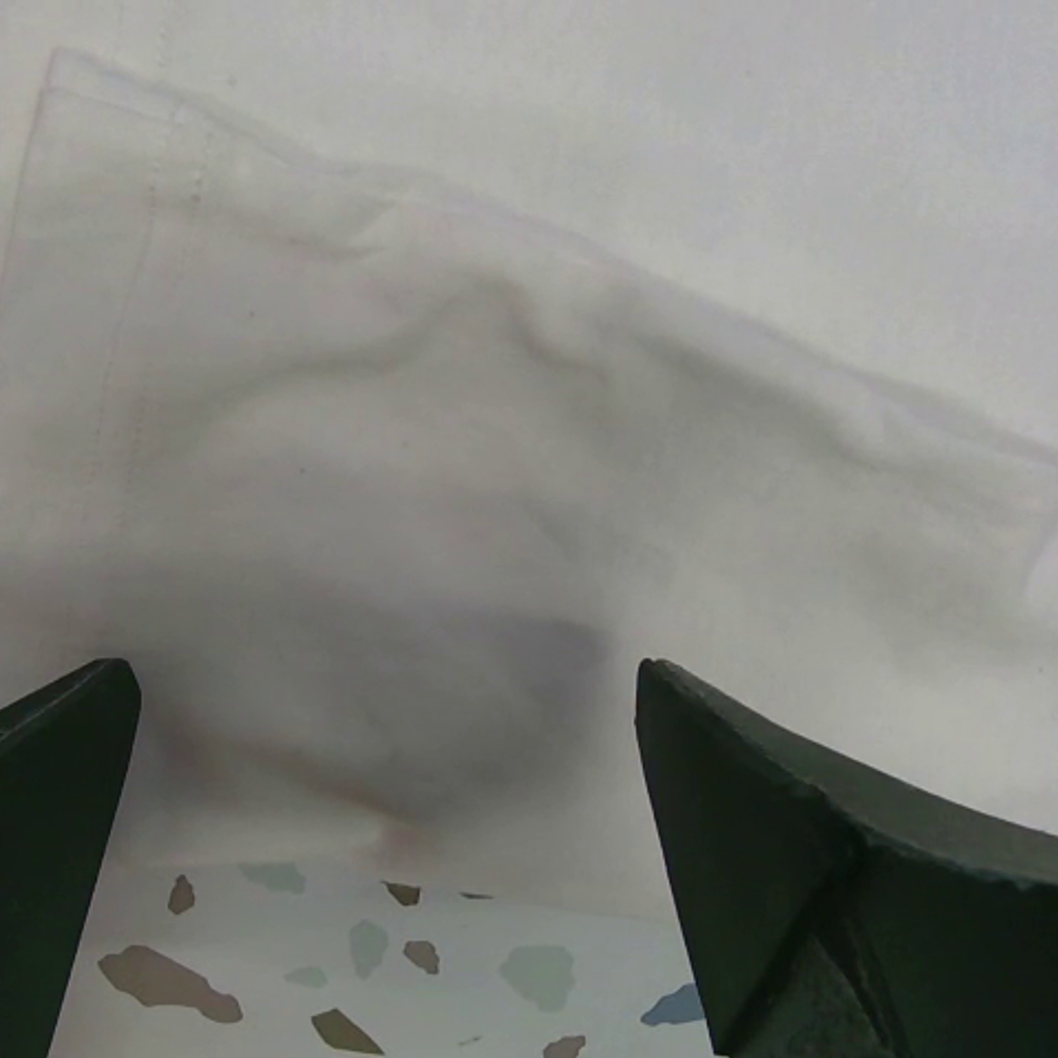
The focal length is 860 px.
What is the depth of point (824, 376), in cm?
16.4
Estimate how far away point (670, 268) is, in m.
0.154
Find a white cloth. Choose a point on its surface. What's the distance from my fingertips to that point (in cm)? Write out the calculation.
Where the fingertips would meet: at (382, 679), depth ≈ 14.8 cm
White cloth: at (343, 447), depth ≈ 15.3 cm
Forward = object depth - fingertip depth = 15.3 - 14.8 = 0.5 cm
Right of the fingertips ≈ -0.7 cm
Down from the fingertips ≈ -4.0 cm
Straight-line distance = √(forward² + right² + down²) = √(0.5² + (-0.7)² + (-4.0)²) = 4.1 cm
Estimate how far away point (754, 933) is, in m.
0.097
